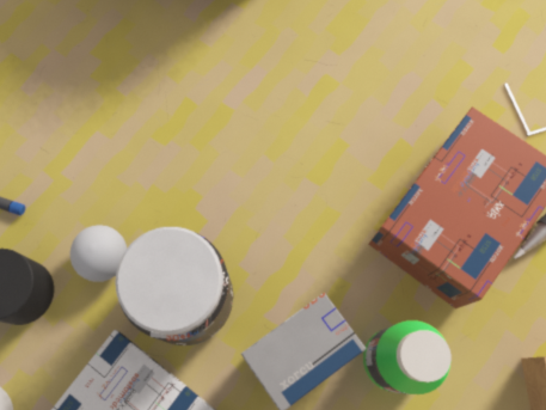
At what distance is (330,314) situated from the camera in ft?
1.353

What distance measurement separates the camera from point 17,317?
459mm

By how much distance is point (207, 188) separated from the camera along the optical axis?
52.4cm

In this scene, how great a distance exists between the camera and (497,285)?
50.8cm

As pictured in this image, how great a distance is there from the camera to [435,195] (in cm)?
46.1

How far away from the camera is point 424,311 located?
50.1cm

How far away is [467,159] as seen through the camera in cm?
46.8

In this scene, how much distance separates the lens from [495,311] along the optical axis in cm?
50.2
